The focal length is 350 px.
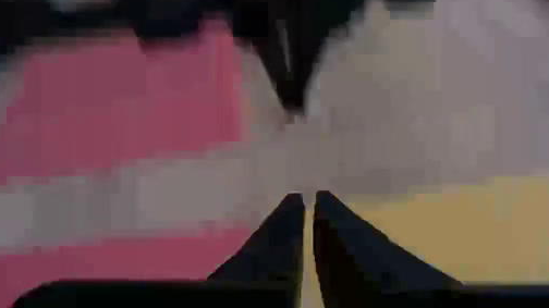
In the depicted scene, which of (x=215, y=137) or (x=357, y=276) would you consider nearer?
(x=357, y=276)

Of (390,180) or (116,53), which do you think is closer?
(390,180)

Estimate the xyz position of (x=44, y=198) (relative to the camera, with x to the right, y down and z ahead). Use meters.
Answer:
(-0.239, 0.046, 0.359)

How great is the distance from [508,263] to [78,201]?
383 millimetres

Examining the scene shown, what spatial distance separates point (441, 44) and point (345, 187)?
0.244 meters

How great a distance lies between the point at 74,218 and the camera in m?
0.340

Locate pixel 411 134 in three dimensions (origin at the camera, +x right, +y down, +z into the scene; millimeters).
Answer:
(136, -20, 353)

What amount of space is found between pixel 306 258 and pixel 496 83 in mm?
380

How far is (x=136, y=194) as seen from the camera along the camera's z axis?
0.349 meters

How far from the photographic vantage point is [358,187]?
32.2cm

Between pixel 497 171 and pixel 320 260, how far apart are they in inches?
11.49

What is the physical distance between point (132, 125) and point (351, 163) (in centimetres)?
25.6

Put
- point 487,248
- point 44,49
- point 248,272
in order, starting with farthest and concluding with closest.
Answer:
point 44,49 → point 487,248 → point 248,272

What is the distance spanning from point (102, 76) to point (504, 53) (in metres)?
0.512

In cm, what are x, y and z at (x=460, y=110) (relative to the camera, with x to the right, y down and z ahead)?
(19.1, -4.5, 36.3)

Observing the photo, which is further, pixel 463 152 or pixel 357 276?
pixel 463 152

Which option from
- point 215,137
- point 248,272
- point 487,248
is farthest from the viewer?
point 215,137

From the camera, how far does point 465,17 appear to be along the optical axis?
0.460m

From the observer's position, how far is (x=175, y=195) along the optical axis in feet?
1.124

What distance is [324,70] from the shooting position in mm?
431

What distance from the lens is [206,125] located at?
398 mm

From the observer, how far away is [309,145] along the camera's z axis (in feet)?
1.182

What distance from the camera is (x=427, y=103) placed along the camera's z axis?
0.375m
